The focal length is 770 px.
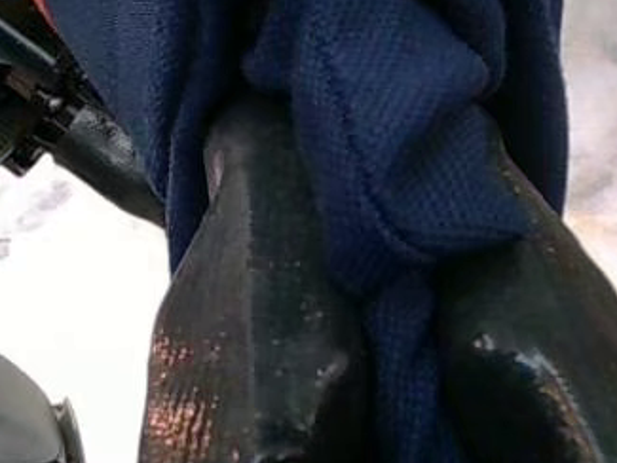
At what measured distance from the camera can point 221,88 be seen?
0.266 feet

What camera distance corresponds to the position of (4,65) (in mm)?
217

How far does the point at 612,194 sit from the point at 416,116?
97.9 cm

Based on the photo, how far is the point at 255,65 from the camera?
73 mm

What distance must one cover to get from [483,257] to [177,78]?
4.0 centimetres

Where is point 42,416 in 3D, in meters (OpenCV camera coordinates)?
(-0.179, 0.124, 0.518)

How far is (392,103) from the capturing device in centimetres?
6.1

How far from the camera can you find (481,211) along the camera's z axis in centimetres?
6.1

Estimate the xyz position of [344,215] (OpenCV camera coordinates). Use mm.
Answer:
(3, -1, 60)

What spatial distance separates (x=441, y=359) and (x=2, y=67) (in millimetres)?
196

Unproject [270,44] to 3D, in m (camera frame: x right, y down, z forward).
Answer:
(-0.003, -0.018, 0.070)

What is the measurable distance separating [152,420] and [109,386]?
2.832ft

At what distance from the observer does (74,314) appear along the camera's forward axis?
0.921 metres

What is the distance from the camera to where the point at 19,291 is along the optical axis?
939 mm

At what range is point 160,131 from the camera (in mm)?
90

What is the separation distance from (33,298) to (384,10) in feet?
3.083

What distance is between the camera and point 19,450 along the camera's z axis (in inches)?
19.18

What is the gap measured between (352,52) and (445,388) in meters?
0.028
